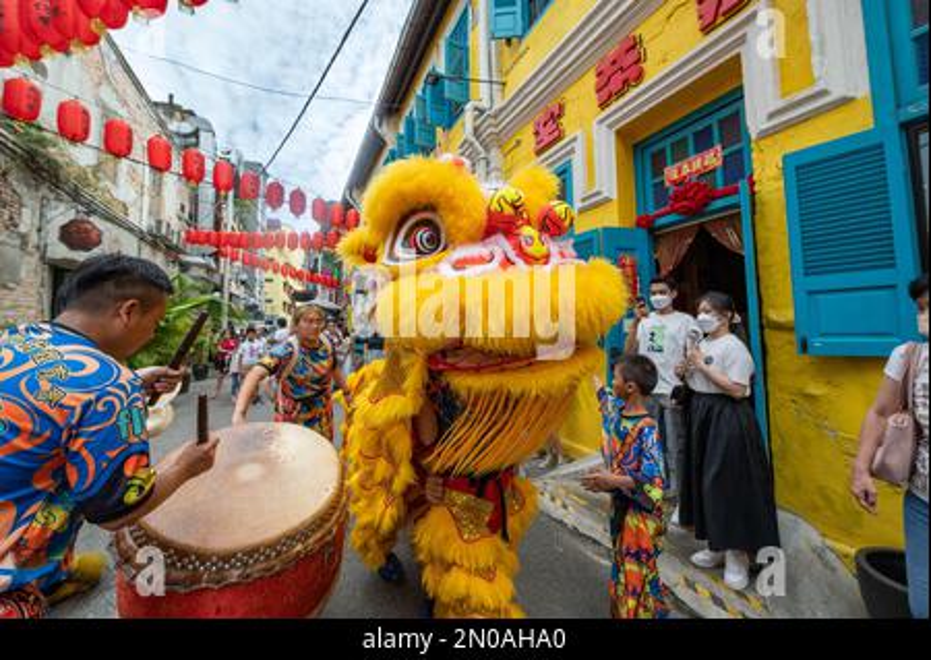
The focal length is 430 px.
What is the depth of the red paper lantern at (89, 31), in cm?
351.8
